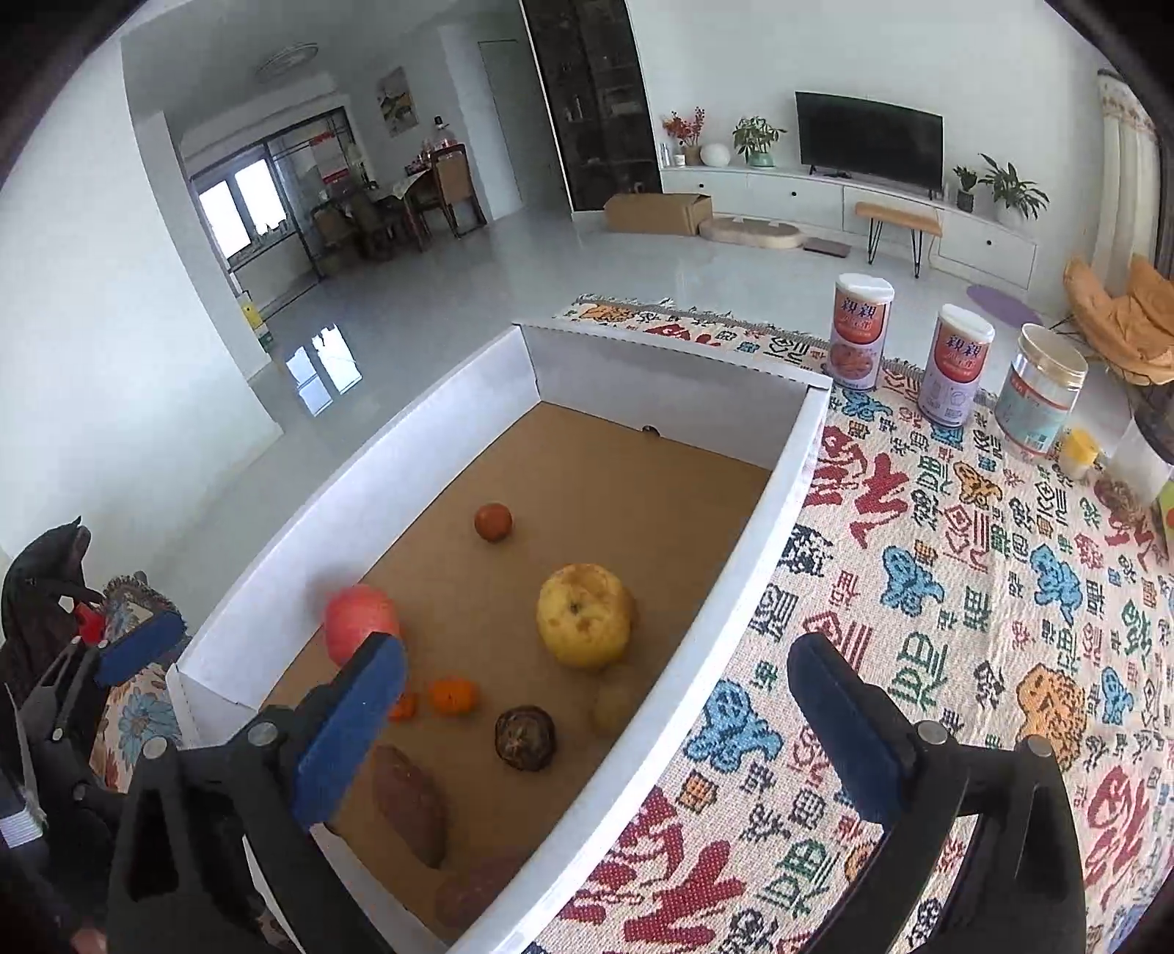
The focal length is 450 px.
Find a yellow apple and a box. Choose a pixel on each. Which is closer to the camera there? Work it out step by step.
Yellow apple: pixel (585, 604), depth ≈ 26.7 cm
Box: pixel (674, 213), depth ≈ 227.2 cm
Compare the depths: 26.7 < 227.2
Answer: yellow apple
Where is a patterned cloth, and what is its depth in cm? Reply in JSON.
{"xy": [976, 584], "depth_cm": 26.2}
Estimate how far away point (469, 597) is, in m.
0.346
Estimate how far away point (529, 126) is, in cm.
300.2
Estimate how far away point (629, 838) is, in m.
0.216
